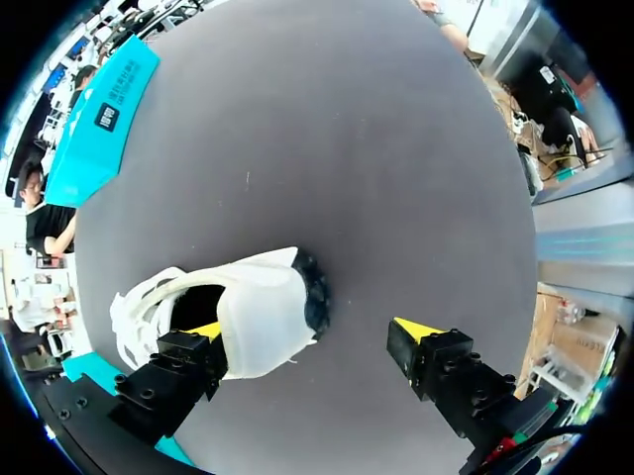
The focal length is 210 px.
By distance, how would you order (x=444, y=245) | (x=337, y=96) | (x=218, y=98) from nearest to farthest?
(x=444, y=245)
(x=337, y=96)
(x=218, y=98)

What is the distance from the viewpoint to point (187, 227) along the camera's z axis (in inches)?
8.40

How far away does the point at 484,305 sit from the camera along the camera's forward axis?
166 millimetres

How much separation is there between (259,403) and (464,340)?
0.795 feet

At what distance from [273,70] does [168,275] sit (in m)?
0.30

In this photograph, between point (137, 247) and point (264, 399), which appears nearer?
point (264, 399)

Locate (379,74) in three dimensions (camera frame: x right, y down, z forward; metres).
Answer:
(0.081, -0.210, 0.191)

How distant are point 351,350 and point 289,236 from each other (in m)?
0.13

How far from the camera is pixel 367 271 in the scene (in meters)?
0.19

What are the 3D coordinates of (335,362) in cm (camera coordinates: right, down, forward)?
(2.0, 12.1, 18.6)

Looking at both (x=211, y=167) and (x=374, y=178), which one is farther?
(x=211, y=167)

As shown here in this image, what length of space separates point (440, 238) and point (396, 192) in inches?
2.47

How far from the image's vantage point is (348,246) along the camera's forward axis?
0.621 feet

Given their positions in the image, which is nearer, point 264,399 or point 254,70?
point 264,399

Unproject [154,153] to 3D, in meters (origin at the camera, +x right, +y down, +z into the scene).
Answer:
(-0.249, -0.137, 0.231)

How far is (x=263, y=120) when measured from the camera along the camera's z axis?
0.21 m

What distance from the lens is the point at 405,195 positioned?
7.24 inches

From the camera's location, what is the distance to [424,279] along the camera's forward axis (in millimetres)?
178

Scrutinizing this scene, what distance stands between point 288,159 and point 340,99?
96 millimetres

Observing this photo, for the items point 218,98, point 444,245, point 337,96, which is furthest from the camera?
point 218,98

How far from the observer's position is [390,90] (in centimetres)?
18.9

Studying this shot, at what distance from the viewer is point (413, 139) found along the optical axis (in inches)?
7.25

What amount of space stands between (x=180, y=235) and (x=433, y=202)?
28.1 centimetres
